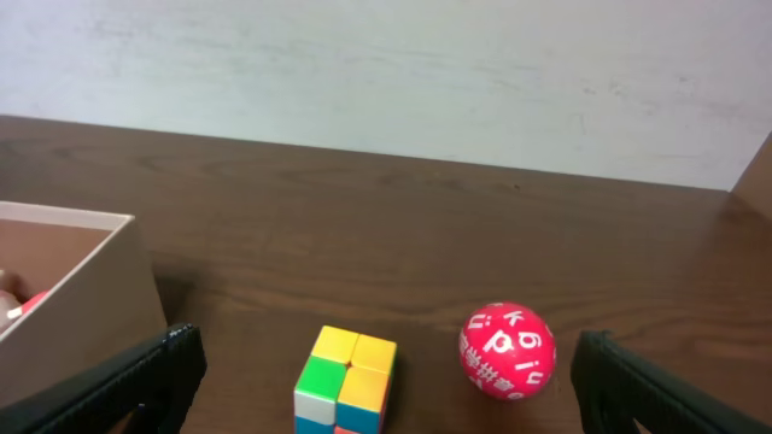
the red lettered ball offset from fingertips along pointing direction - 113 millimetres
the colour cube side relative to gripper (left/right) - Left
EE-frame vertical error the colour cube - 104 millimetres down
